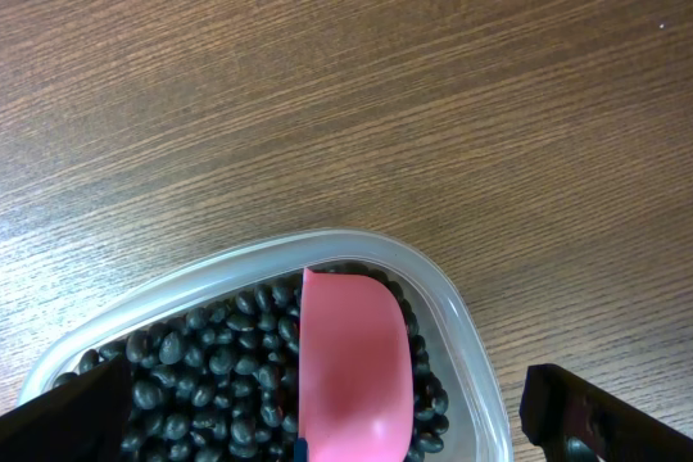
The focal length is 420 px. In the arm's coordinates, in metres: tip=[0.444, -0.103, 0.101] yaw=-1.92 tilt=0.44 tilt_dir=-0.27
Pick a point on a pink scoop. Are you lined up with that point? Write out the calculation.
Pink scoop: pixel (356, 406)
Where the gripper would land: (337, 341)
Offset right in the image: about 0.006 m
Offset up in the image: about -0.019 m
Image right, in the arm's axes = (cos(yaw), sin(yaw)) = (cos(-1.92), sin(-1.92)) = (-0.342, -0.940)
Image up, in the arm's axes = (-sin(yaw), cos(yaw)) = (0.940, -0.342)
Move = offset right * image right + offset up * image up = 0.006 * (-0.342, -0.940) + (-0.019) * (0.940, -0.342) = (-0.020, 0.001) m
New position = tip + move = (0.444, -0.103) + (-0.020, 0.001) = (0.424, -0.102) m
Length of the move = sqrt((-0.020)^2 + 0.001^2) = 0.02002 m
Lined up (within 0.02 m)? 0.02002 >= 0.02, so no
